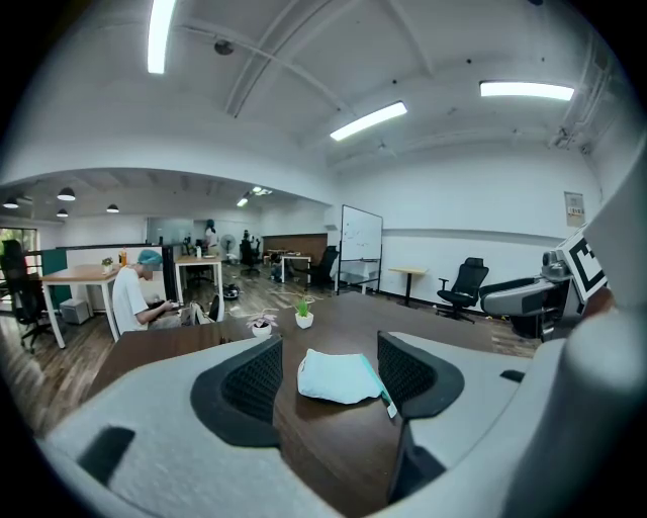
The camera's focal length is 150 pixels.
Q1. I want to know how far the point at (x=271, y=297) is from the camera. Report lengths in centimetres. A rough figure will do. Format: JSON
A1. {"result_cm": 275}

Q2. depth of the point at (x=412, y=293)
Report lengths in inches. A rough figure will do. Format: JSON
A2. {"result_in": 111}

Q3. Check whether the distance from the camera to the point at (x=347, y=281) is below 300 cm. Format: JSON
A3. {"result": false}

